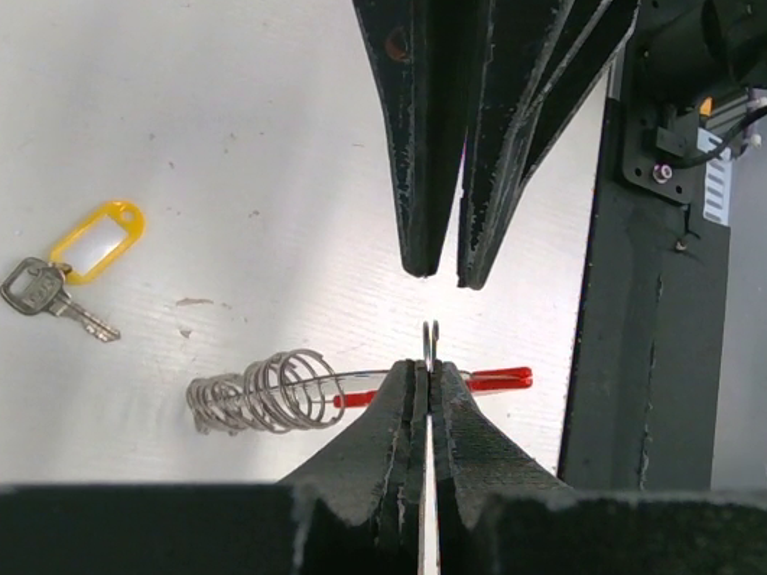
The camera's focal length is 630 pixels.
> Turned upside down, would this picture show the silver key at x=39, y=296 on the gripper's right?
Yes
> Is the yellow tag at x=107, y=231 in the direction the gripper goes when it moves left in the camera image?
Yes
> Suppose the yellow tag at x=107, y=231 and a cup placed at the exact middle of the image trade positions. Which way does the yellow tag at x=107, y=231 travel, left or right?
Right
